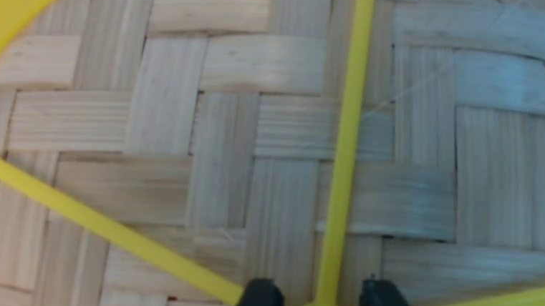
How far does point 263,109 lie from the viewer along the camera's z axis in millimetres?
129

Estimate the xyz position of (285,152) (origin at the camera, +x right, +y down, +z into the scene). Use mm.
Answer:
(3, 0, 126)

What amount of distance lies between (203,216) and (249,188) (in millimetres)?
10

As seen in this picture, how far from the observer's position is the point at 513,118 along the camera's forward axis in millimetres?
128

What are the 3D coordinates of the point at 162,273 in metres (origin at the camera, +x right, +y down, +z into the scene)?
(-0.021, 0.023, 0.124)

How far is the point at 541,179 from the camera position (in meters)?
0.126

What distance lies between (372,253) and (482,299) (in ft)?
0.073

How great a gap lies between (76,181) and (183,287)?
32 mm

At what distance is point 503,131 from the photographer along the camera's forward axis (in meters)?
0.127

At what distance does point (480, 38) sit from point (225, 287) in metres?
0.072

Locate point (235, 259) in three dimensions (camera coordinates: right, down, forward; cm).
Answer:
(-0.7, 2.0, 12.1)

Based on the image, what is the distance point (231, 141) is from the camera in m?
0.128

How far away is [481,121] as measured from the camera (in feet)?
0.418

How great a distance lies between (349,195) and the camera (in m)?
0.123

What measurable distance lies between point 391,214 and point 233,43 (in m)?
0.047

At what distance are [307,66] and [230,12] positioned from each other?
0.020m

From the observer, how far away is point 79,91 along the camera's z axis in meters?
0.136

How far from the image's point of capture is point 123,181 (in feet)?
0.427
